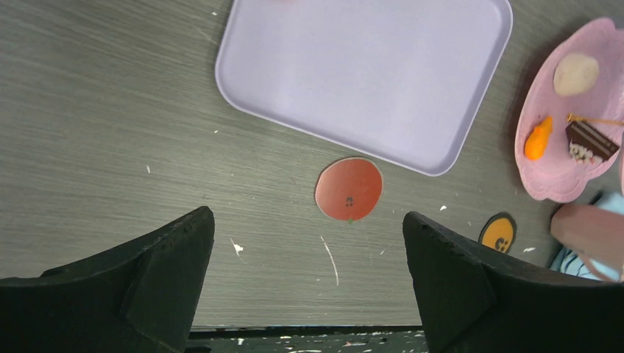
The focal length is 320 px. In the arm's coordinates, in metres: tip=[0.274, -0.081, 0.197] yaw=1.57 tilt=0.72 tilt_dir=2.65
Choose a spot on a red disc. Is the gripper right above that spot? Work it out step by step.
Red disc: at (349, 184)
Where the gripper would land: (237, 154)
Error right in the image ≈ 0.127 m
Error up in the image ≈ -0.044 m
Image right, in the arm's axes = (cos(yaw), sin(yaw)) = (cos(1.57), sin(1.57)) = (0.001, 1.000)
Image up, in the arm's axes = (-sin(yaw), cos(yaw)) = (-1.000, 0.001)
Move = error right * image right + error up * image up = 0.127 * (0.001, 1.000) + (-0.044) * (-1.000, 0.001) = (0.044, 0.127) m
New position = tip + move = (0.274, -0.081) + (0.044, 0.127) = (0.318, 0.046) m
Distance to move = sqrt(0.044^2 + 0.127^2) = 0.134 m
Lined up (within 0.02 m)? 0.134 >= 0.02, so no
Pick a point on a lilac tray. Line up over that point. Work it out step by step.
Lilac tray: at (365, 71)
Where the gripper would land: (237, 154)
Error right in the image ≈ 0.137 m
Error up in the image ≈ 0.080 m
Image right, in the arm's axes = (cos(yaw), sin(yaw)) = (cos(1.57), sin(1.57)) = (0.001, 1.000)
Image up, in the arm's axes = (-sin(yaw), cos(yaw)) = (-1.000, 0.001)
Move = error right * image right + error up * image up = 0.137 * (0.001, 1.000) + 0.080 * (-1.000, 0.001) = (-0.080, 0.137) m
New position = tip + move = (0.274, -0.081) + (-0.080, 0.137) = (0.194, 0.056) m
Distance to move = sqrt((-0.080)^2 + 0.137^2) = 0.159 m
Lined up before moving (within 0.02 m)? 0.159 >= 0.02, so no
